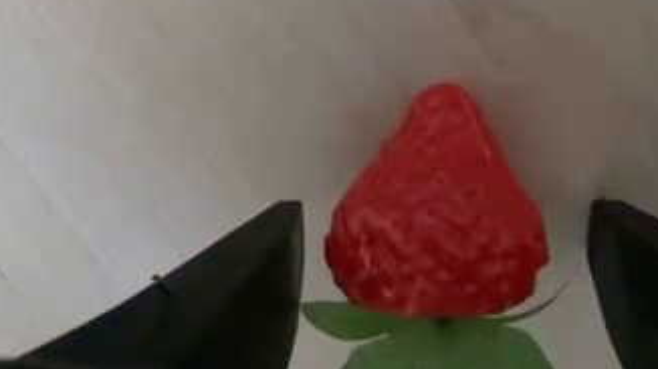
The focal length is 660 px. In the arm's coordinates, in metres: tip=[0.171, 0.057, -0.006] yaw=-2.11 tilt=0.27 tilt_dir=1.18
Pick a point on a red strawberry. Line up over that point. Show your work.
Red strawberry: at (434, 240)
Where the gripper would land: (446, 225)
Gap right in the image ≈ 0.001 m
Gap up in the image ≈ 0.006 m (as if seen from straight overhead; perspective puts the point's pixel below the landing spot)
Image right, in the arm's axes = (cos(yaw), sin(yaw)) = (cos(-2.11), sin(-2.11)) = (-0.513, -0.858)
Image up, in the arm's axes = (-sin(yaw), cos(yaw)) = (0.858, -0.513)
Move = gap right × image right + gap up × image up = 0.001 × (-0.513, -0.858) + 0.006 × (0.858, -0.513) = (0.005, -0.004) m
New position = tip + move = (0.171, 0.057) + (0.005, -0.004) = (0.176, 0.053) m
Distance to move = √(0.005² + (-0.004)²) = 0.006 m
Lined up to begin with (within 0.02 m)? 0.006 < 0.02, so yes
